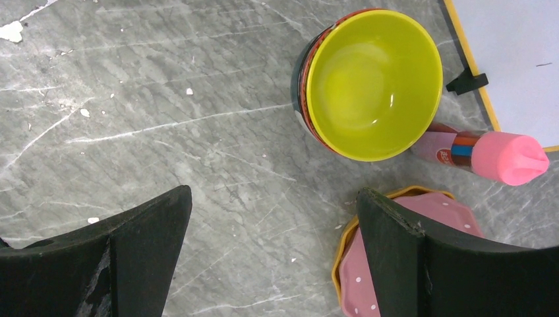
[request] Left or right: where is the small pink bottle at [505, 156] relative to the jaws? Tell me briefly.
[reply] Going by the photo, right.
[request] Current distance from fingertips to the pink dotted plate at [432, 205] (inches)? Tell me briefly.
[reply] Roughly 10.3 inches.
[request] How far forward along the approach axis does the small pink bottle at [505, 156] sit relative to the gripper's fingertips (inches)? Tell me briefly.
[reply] 2.5 inches or so.
